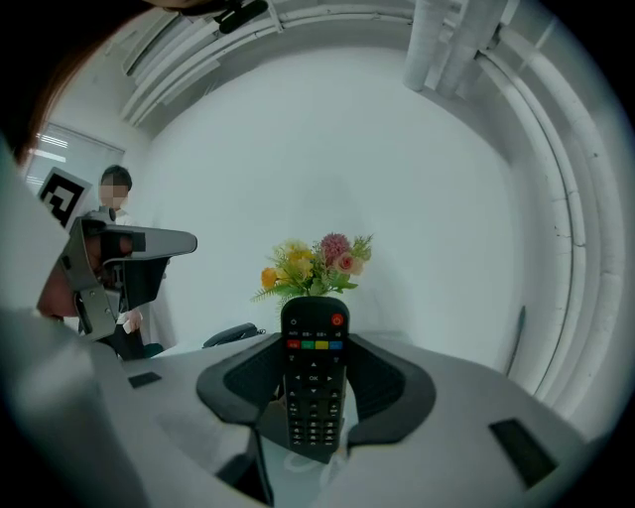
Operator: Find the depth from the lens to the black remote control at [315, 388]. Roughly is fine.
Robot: 9 cm
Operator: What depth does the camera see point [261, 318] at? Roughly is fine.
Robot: 55 cm
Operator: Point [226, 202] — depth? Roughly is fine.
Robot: 61 cm
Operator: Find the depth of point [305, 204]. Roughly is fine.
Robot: 54 cm
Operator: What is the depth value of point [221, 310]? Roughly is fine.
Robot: 59 cm
